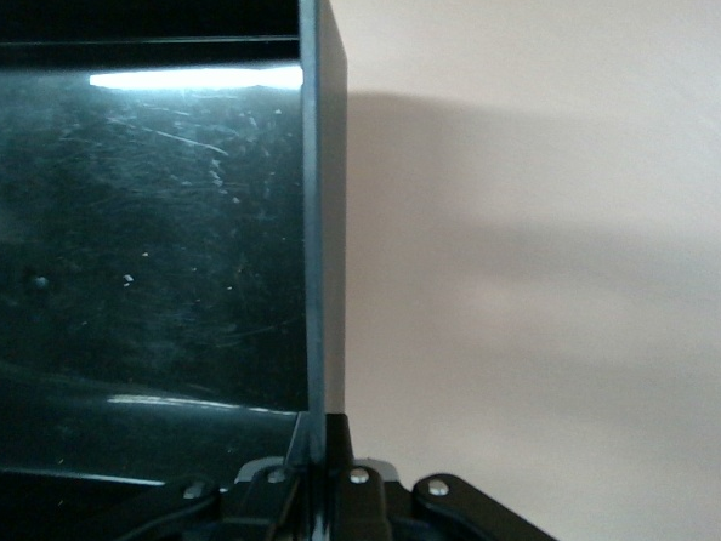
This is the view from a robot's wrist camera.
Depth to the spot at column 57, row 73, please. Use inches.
7.7in.
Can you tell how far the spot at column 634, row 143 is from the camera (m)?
Roughly 0.257m from the viewpoint.
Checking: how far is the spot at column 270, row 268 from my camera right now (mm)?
The camera is 213mm from the spot at column 270, row 268.
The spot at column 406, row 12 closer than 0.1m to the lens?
nope
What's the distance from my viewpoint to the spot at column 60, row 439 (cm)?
Estimated at 24.3cm.
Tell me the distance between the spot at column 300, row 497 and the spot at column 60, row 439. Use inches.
Approximately 7.6in.
